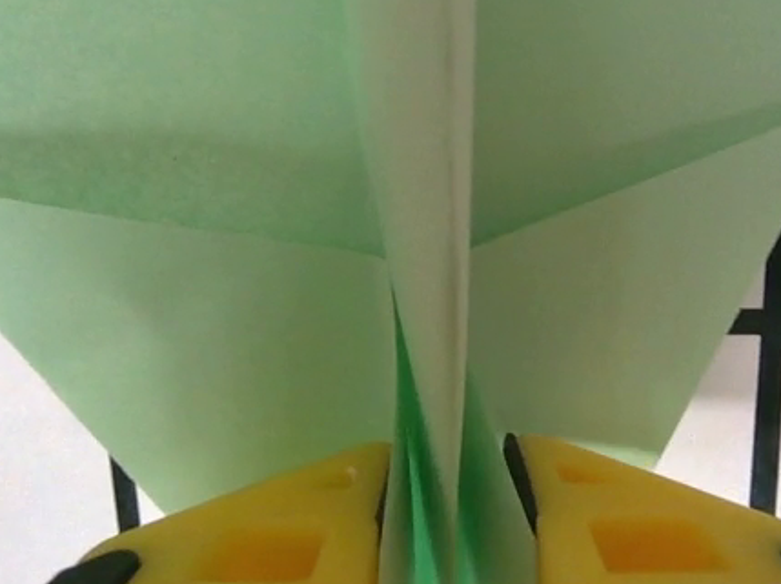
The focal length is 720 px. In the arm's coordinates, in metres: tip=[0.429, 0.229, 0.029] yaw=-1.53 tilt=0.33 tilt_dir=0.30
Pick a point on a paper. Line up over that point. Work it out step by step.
Paper: at (337, 108)
Where the gripper would land: (455, 476)
Gap right in the image ≈ -0.016 m
Gap up in the image ≈ 0.048 m
Image right, in the arm's axes = (cos(yaw), sin(yaw)) = (cos(-1.53), sin(-1.53)) = (0.041, -0.999)
Image up, in the arm's axes = (-sin(yaw), cos(yaw)) = (0.999, 0.041)
Move = gap right × image right + gap up × image up = -0.016 × (0.041, -0.999) + 0.048 × (0.999, 0.041) = (0.047, 0.018) m
Goal = tip + move = (0.429, 0.229) + (0.047, 0.018) = (0.476, 0.247) m
Distance to move = √(0.047² + 0.018²) = 0.050 m
Lined up before the move (within 0.02 m)? 0.050 ≥ 0.02, so no
